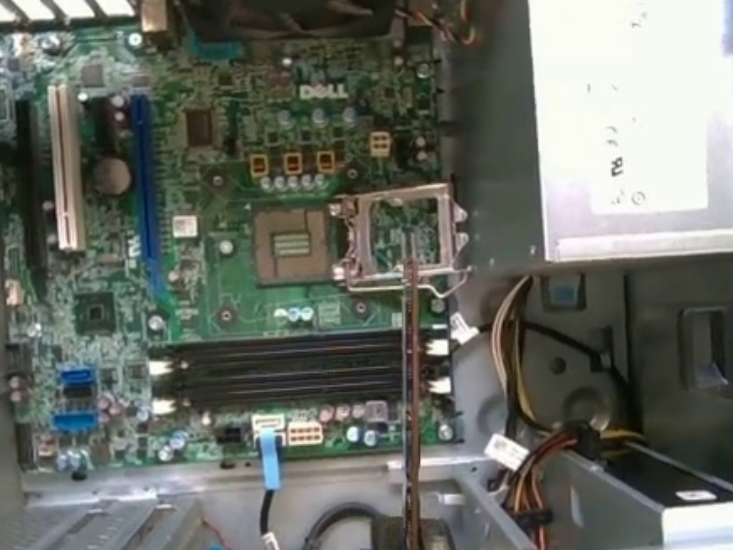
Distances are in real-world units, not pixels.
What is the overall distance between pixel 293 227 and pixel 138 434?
14.4cm

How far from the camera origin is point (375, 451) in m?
0.379

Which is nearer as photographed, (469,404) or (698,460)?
(698,460)

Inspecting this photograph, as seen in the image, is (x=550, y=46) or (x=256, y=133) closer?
(x=550, y=46)

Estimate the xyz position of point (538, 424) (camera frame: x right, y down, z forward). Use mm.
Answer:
(96, 84, 366)

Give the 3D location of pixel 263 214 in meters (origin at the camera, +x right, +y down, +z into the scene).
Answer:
(-0.057, -0.033, 0.371)

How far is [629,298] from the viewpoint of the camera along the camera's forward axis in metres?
0.392

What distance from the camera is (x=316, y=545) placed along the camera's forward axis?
0.367m

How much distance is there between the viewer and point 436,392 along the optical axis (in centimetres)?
37.3

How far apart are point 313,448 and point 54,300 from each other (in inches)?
6.47

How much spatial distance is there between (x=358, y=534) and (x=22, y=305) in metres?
0.230

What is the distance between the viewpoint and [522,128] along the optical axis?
25.6 cm

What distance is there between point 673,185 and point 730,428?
0.107 metres

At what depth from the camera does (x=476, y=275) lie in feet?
1.139

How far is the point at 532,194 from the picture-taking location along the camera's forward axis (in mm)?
248

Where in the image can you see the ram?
[412, 411]

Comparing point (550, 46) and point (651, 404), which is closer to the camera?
point (550, 46)

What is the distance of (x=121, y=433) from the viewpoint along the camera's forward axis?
1.185 ft
